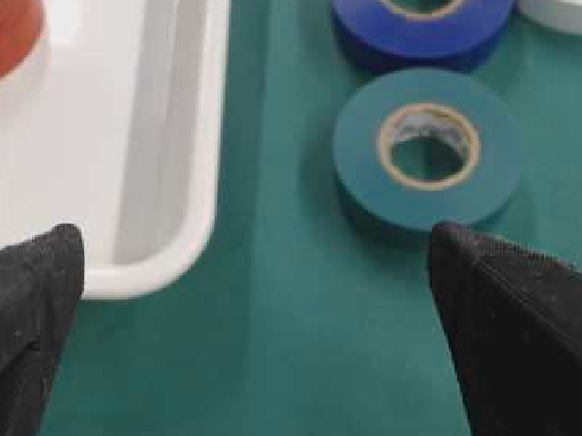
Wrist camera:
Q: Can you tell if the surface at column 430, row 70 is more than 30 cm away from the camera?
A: Yep.
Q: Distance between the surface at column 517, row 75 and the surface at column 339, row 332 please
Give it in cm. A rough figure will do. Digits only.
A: 14
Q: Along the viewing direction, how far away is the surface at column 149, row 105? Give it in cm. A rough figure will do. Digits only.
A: 41
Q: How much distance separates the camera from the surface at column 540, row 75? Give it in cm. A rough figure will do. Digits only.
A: 42
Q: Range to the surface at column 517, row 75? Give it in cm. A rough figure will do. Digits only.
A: 42
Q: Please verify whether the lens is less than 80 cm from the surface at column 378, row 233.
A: Yep.
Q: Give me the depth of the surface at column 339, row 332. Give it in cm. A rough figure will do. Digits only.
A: 36
